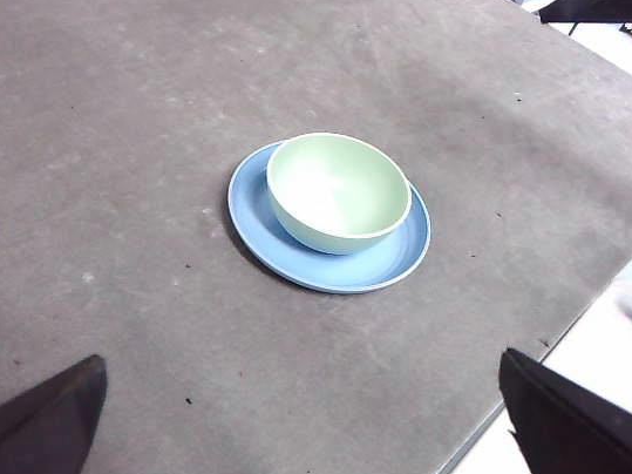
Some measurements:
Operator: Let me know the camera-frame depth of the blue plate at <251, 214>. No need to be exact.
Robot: about 51 cm
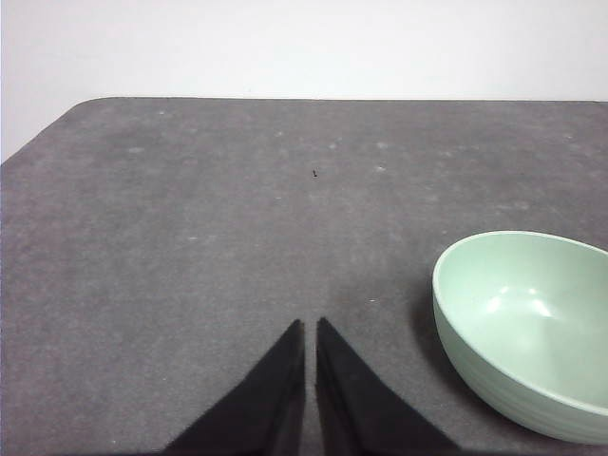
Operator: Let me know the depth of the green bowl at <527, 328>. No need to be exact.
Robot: about 29 cm
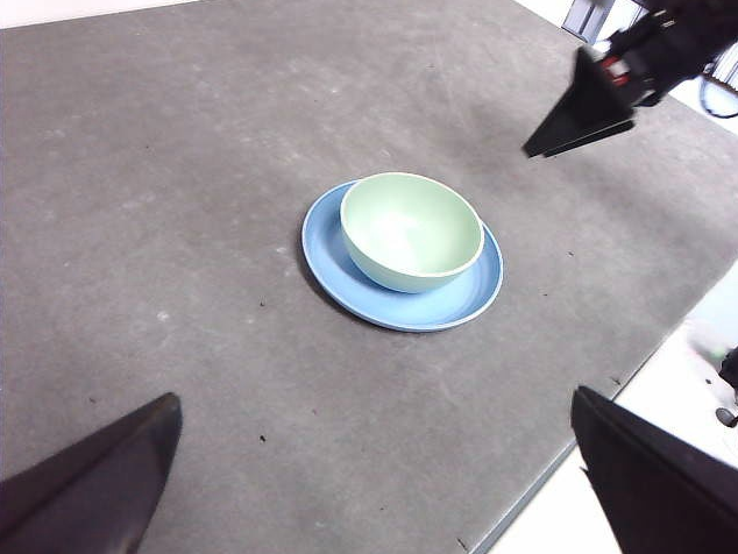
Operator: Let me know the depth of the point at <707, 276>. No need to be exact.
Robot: about 61 cm
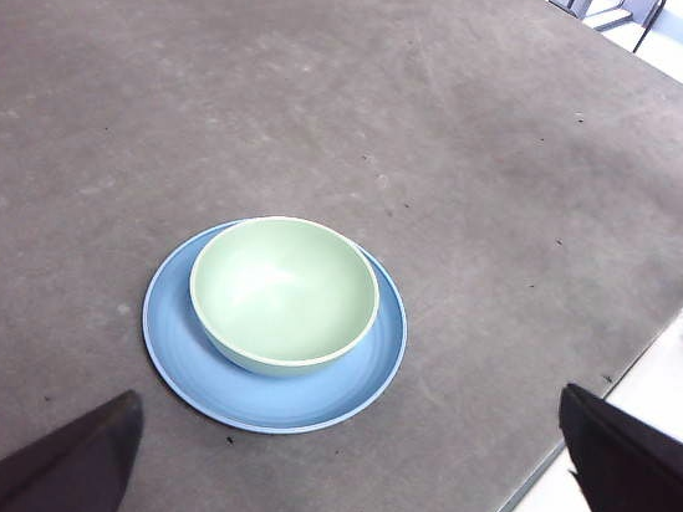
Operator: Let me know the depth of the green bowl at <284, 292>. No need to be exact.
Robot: about 47 cm
